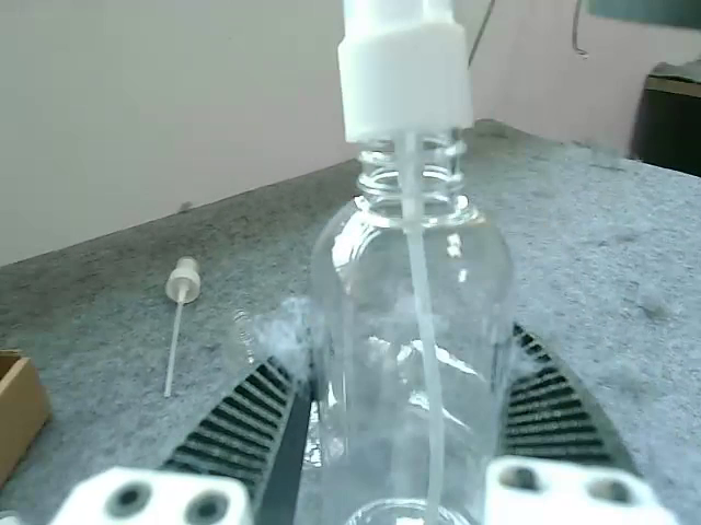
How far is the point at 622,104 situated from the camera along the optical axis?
3.317ft

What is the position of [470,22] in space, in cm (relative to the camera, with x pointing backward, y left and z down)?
(-64.6, -15.6, -31.2)

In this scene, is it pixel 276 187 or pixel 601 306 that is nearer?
pixel 601 306

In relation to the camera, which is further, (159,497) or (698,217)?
(698,217)

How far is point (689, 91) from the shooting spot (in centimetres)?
100.1

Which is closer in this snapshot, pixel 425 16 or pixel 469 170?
pixel 425 16

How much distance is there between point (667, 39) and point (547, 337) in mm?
1014

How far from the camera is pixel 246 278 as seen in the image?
0.393m

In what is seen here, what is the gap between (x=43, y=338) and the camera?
335 mm

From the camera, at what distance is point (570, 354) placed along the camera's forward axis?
0.312 metres

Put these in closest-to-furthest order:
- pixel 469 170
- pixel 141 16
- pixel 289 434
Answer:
pixel 289 434 → pixel 141 16 → pixel 469 170

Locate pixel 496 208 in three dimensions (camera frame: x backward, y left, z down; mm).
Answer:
(-495, -146, -54)

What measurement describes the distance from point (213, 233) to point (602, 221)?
14.30 inches

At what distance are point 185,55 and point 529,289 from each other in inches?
14.05

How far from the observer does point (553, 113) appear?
86.2cm

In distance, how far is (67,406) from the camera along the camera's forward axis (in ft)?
0.931

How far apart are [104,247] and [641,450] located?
0.424 m

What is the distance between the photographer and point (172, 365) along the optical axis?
309 millimetres

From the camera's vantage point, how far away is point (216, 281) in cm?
39.0

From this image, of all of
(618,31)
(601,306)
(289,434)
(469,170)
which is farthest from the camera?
(618,31)

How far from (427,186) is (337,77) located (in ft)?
1.635

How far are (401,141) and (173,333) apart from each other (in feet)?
0.884

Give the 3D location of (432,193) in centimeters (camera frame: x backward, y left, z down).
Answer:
(-9.7, -1.6, -1.4)
